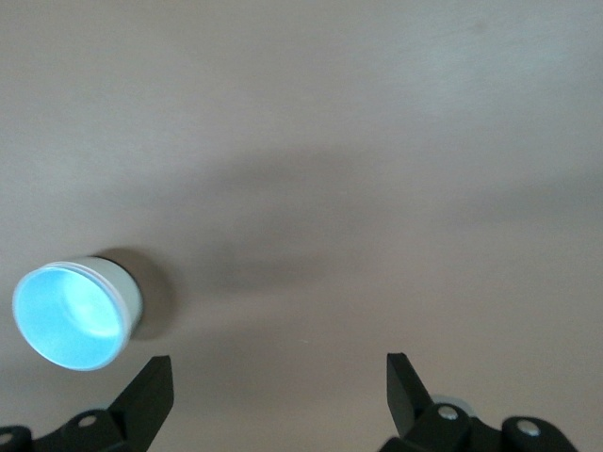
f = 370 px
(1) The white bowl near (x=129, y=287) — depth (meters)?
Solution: 0.392 meters from the camera.
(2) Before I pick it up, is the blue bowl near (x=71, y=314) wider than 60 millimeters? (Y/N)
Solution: Y
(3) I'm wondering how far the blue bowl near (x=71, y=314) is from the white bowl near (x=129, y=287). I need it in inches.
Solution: I get 2.9 inches.
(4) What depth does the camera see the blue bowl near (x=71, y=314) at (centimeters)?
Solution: Roughly 39.7 centimeters from the viewpoint.
